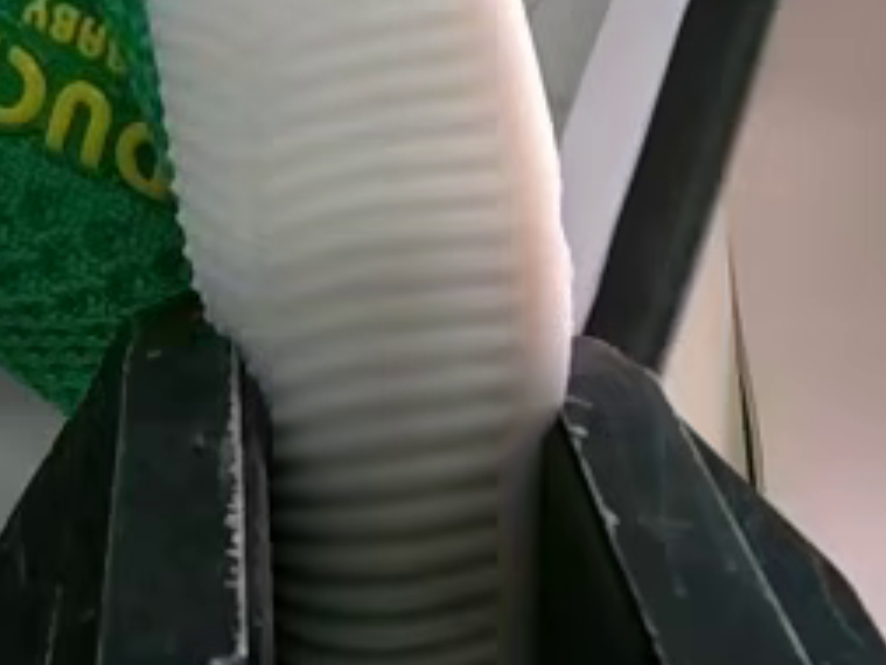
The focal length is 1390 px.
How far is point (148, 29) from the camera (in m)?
0.088
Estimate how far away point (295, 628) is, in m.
0.081
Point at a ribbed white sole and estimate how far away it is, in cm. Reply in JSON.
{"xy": [365, 330], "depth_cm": 7.7}
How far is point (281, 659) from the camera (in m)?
0.082
